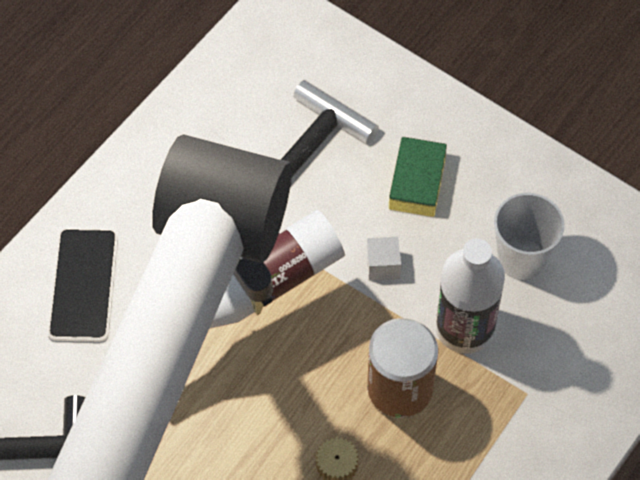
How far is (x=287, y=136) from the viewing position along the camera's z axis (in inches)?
81.75

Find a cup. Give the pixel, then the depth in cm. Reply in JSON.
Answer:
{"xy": [527, 233], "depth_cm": 199.4}

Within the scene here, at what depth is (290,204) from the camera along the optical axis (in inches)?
79.99

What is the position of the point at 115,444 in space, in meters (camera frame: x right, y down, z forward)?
(-0.169, 0.169, 1.414)

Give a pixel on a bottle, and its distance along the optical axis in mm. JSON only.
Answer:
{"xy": [469, 298], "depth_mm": 1822}

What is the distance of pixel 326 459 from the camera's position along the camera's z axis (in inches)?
73.09

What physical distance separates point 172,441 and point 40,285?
0.826ft

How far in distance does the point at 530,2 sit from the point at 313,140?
3.678 feet

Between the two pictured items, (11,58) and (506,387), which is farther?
(11,58)

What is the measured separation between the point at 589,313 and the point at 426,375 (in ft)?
0.83

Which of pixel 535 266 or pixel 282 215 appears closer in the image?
pixel 282 215

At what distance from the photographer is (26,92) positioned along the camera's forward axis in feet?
9.74

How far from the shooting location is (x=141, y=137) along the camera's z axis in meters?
2.08

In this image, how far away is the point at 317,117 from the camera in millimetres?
2066

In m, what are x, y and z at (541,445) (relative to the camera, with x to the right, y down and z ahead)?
(0.244, 0.227, 1.886)

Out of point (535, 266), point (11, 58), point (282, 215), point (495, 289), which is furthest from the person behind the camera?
point (11, 58)

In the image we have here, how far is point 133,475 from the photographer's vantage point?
1.42m

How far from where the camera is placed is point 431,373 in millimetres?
1826

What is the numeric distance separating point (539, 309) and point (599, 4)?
1221mm
